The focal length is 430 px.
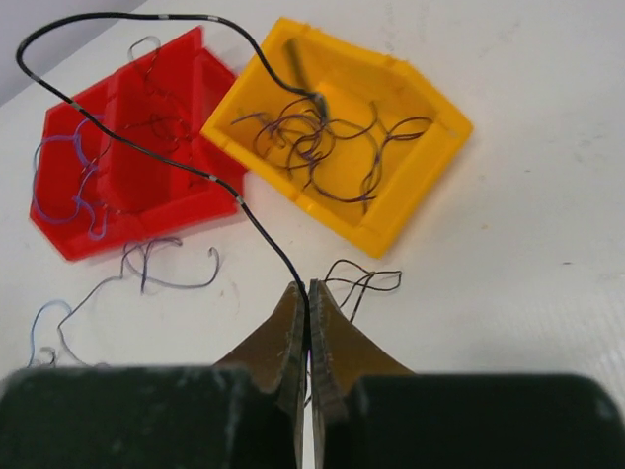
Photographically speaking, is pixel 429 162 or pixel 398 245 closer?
pixel 429 162

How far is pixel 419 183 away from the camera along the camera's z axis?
1.021 ft

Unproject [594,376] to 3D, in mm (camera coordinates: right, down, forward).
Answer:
(174, 88, 263)

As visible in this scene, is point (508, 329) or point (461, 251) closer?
point (508, 329)

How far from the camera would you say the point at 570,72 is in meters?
0.316

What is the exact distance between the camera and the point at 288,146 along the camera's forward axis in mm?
403

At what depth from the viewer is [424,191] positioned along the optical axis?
31.4 cm

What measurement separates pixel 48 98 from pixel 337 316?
0.753 m

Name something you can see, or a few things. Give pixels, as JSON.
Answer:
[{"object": "black wire", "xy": [90, 120]}]

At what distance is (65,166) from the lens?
49.8cm

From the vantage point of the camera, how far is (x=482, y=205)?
0.321 m

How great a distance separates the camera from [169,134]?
0.485 meters

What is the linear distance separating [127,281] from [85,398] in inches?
18.95

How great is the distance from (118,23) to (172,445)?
74.9 centimetres

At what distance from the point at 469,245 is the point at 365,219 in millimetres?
81

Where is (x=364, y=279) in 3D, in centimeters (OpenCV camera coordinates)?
(4.1, 3.6, 34.8)

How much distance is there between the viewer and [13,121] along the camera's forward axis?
2.337 ft

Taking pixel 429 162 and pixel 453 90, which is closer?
pixel 429 162
